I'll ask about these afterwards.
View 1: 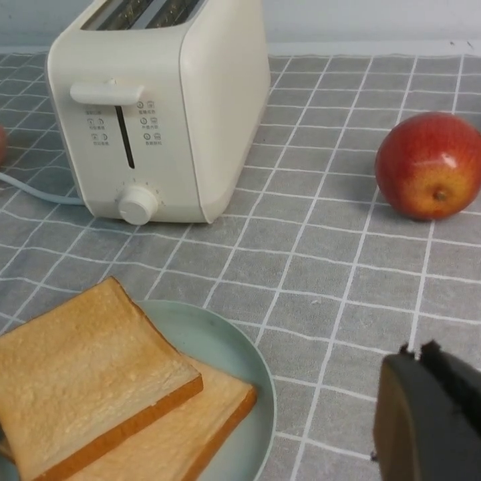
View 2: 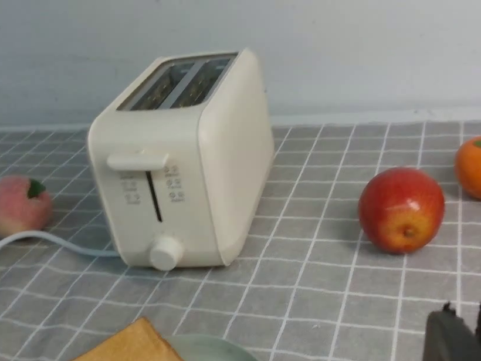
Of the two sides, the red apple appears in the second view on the right.
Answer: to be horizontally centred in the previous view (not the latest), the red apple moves left.
